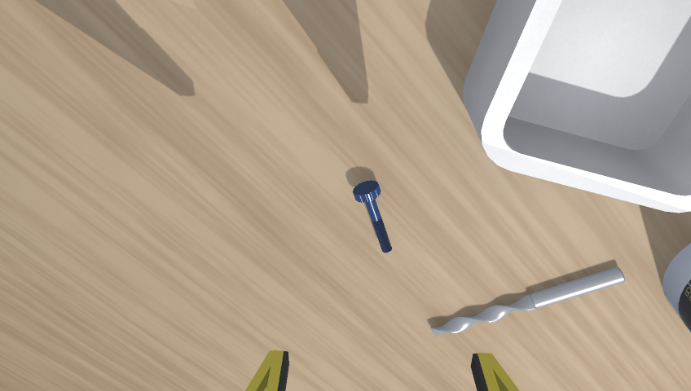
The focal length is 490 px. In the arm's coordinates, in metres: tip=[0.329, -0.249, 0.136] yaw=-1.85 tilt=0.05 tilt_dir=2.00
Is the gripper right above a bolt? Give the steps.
Bolt: pixel (368, 196)
Going straight down, the gripper lands at: (377, 215)
Offset right in the picture ≈ -0.005 m
Offset up in the picture ≈ 0.012 m
Picture right, in the arm's axes = (cos(yaw), sin(yaw)) = (cos(-1.85), sin(-1.85)) = (-0.276, -0.961)
Picture up, in the arm's axes = (-sin(yaw), cos(yaw)) = (0.961, -0.276)
Move = offset right × picture right + offset up × picture up = -0.005 × (-0.276, -0.961) + 0.012 × (0.961, -0.276) = (0.013, 0.001) m
Target = tip + move = (0.329, -0.249) + (0.013, 0.001) = (0.342, -0.248) m
Length of the move = √(0.013² + 0.001²) = 0.013 m
Lined up (within 0.02 m)? 0.013 < 0.02, so yes
